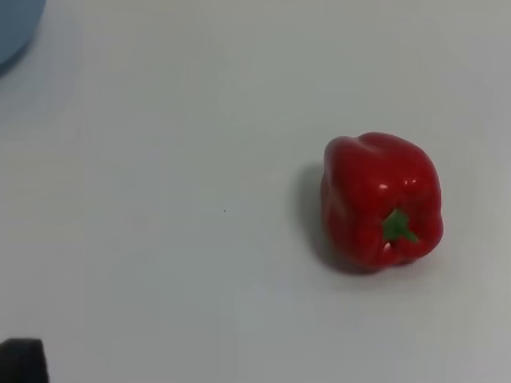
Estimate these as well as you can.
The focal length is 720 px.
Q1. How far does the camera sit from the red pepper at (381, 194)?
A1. 0.419 meters

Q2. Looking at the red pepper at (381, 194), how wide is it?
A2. 0.072 meters

